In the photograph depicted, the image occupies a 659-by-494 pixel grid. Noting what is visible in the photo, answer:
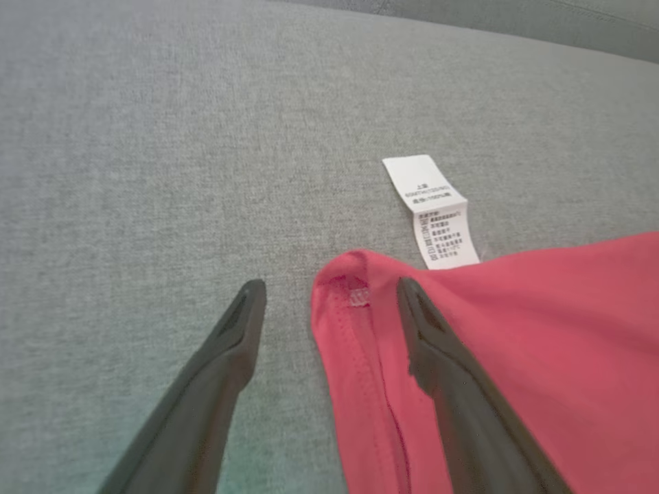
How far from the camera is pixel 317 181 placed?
142mm

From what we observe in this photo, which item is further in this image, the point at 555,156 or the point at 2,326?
the point at 555,156

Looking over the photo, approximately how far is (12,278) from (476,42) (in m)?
0.273

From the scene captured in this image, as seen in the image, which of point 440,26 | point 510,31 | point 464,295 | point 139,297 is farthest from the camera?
point 510,31

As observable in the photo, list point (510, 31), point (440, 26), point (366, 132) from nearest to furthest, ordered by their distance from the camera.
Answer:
point (366, 132) → point (440, 26) → point (510, 31)

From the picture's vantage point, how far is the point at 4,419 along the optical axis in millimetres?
88

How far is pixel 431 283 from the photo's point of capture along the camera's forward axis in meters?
0.128

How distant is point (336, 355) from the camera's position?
11.2 cm

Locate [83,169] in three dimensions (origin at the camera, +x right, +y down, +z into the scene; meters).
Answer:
(-0.090, -0.028, 0.122)

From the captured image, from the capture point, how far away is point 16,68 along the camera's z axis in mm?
134

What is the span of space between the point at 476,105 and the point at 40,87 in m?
0.207

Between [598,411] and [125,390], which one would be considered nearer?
[125,390]

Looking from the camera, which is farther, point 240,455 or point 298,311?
point 298,311

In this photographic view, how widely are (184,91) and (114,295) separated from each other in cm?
9.2

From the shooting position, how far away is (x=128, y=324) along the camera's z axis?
10.5cm

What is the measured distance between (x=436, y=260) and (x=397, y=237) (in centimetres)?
1.9

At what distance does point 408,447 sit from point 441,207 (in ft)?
0.317

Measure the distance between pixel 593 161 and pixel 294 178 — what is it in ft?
0.578

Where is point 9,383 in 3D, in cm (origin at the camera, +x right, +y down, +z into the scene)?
(-9.3, 4.0, 9.2)

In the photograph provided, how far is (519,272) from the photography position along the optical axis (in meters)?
0.137

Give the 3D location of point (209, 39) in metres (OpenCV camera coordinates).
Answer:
(-0.058, -0.102, 0.166)

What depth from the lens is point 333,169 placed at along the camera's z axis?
14.7 centimetres

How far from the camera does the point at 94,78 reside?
0.459ft
